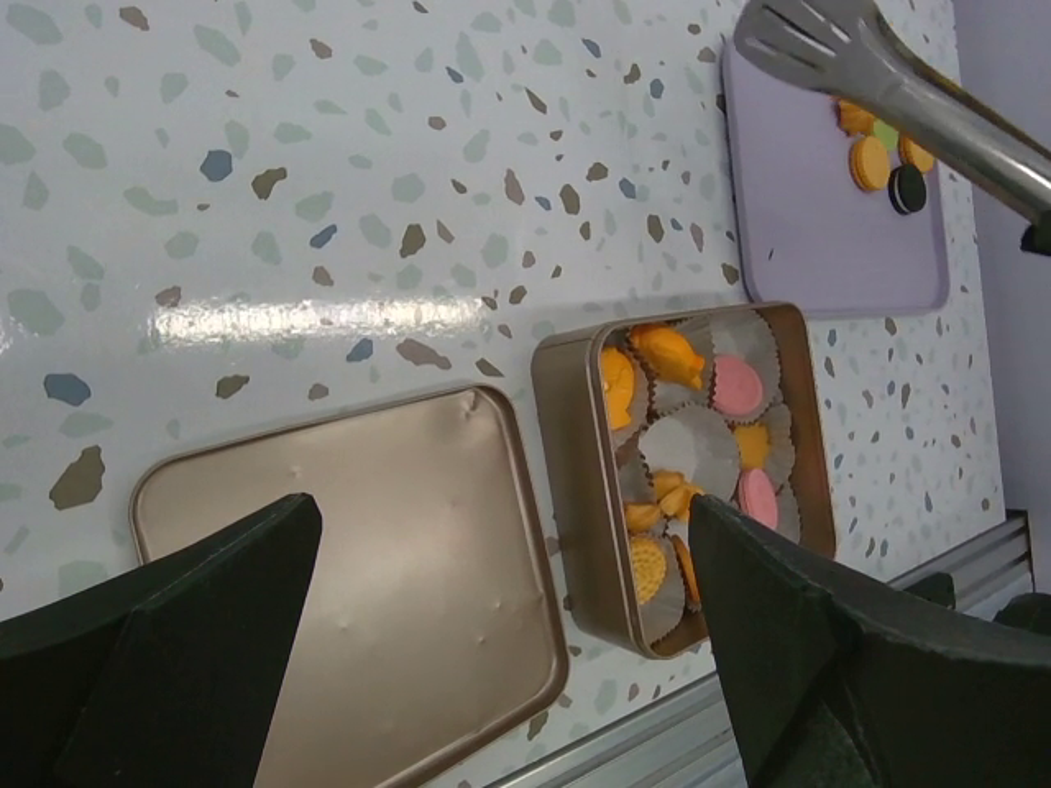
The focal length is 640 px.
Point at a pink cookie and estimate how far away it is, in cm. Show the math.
Position in the image: (739, 386)
Endpoints: (738, 357), (738, 416)
Span in pixels = 416 - 357 = 59 px
Actual span ≈ 4.0 cm
Depth = focal length × actual span / span in pixels = 640 × 4.0 / 59 = 43.4 cm
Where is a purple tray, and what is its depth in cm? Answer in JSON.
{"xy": [826, 245], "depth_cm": 53.5}
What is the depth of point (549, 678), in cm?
36.5
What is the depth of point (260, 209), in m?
0.293
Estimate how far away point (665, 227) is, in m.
0.436
